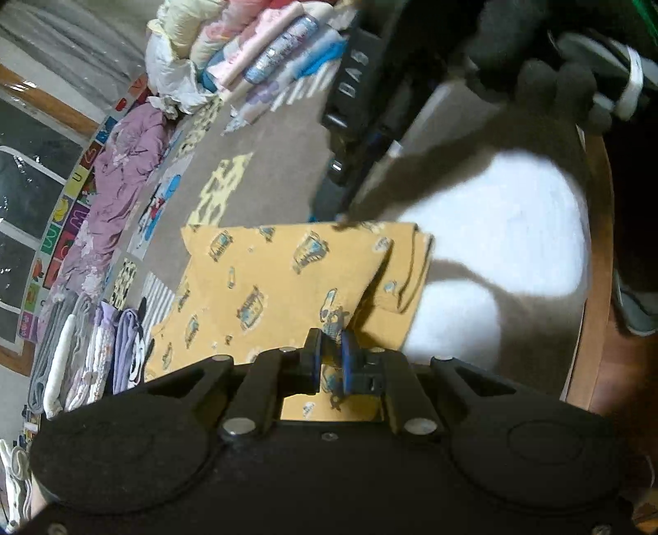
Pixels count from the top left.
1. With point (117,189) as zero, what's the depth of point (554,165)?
-103.7 centimeters
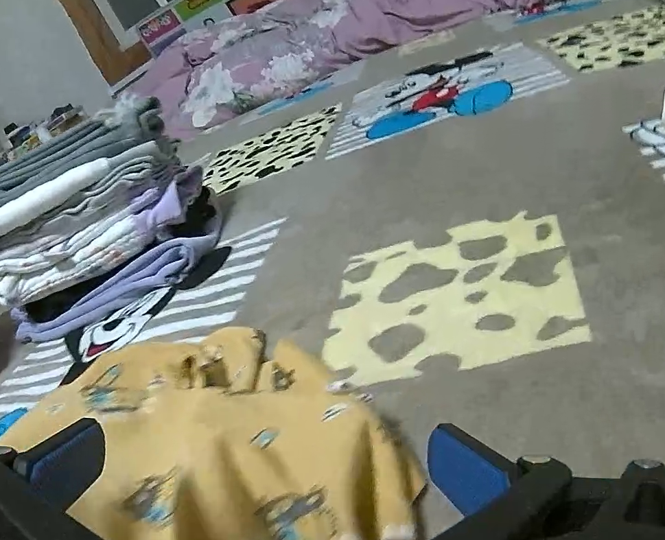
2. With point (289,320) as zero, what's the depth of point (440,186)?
7.2 centimeters
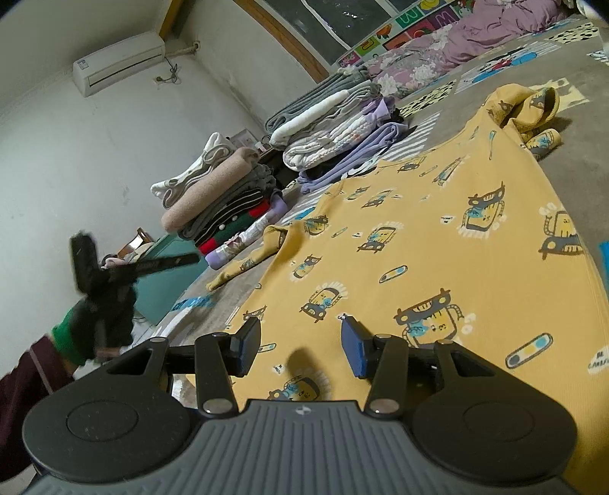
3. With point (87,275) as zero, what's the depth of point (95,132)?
116.6 centimeters
